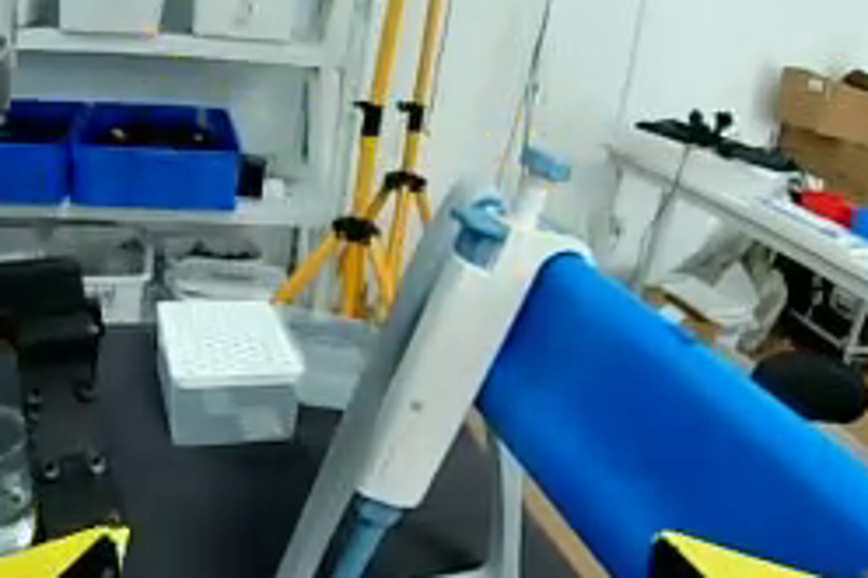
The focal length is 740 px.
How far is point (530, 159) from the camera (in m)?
0.248
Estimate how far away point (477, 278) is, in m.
0.249
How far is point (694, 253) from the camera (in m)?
3.081
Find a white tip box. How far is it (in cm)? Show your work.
Pixel: (229, 362)
Edge pixels: (159, 373), (302, 373)
Apparent size = 302 - 159 = 143 px
True size ≈ 11.0 cm
Depth = focal length * true size / apparent size = 740 * 11.0 / 143 = 56.9 cm
